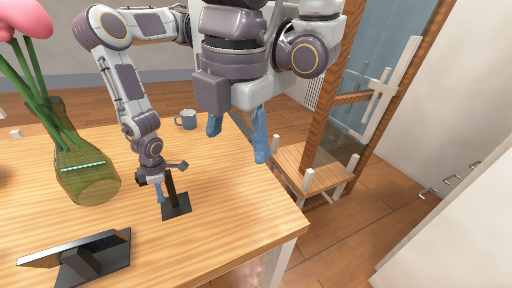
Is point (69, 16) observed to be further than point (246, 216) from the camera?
Yes

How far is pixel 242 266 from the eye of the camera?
1.25 meters

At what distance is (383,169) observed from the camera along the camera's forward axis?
2.16 meters

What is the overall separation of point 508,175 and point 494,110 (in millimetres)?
1353

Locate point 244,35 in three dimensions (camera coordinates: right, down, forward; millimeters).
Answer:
(-9, -88, 154)

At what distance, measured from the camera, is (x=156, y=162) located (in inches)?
20.82

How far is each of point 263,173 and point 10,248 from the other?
2.704 feet

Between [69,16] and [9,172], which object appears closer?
[9,172]

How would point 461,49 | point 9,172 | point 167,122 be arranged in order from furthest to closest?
point 461,49, point 167,122, point 9,172

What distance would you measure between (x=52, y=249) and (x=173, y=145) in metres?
0.61

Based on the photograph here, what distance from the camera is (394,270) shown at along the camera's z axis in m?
1.06

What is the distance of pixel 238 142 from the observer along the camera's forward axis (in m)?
1.05

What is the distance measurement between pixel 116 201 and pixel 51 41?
481.5 centimetres

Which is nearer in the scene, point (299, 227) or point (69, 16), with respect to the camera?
point (299, 227)

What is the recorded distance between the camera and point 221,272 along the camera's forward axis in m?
0.58

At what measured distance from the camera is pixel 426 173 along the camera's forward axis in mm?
1940

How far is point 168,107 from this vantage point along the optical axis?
300.6 cm

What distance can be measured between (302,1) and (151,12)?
388 millimetres

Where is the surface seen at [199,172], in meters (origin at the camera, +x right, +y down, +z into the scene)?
(-0.251, 0.127, 0.843)

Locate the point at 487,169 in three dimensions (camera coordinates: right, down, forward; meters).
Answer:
(0.805, 0.089, 0.660)

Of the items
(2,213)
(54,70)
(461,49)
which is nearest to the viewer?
(2,213)

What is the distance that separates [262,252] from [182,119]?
2.606 ft

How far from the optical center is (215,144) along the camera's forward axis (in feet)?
3.34
